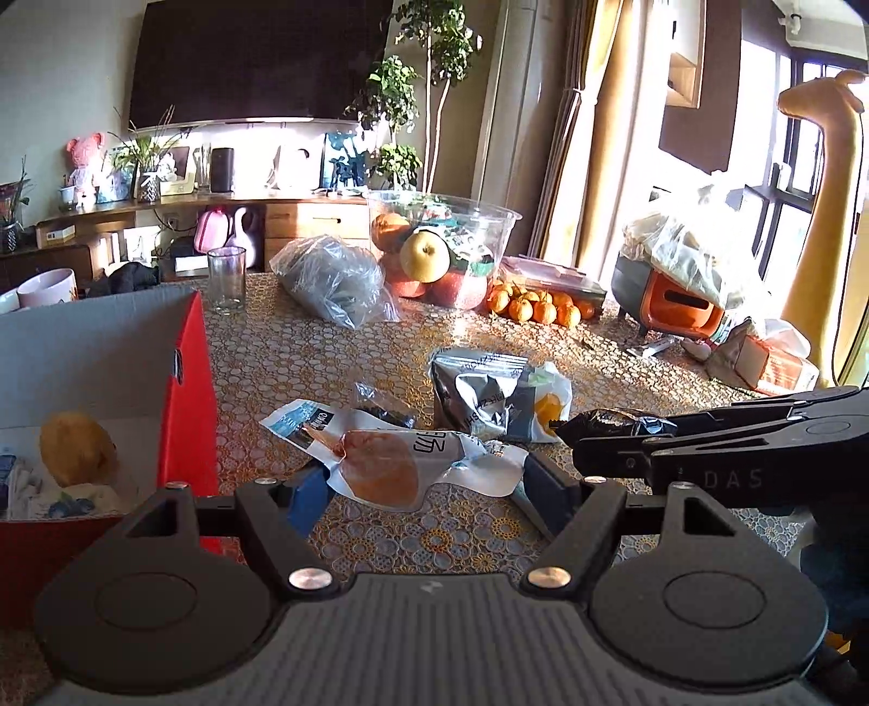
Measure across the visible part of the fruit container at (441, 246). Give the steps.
Real size ≈ 19.4 cm
Edges: (371, 234), (499, 262)
Size in the image = sqrt((499 - 371)^2 + (262 - 234)^2) = 131 px
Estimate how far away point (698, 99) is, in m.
1.649
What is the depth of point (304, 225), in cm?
155.3
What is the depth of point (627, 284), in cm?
63.5
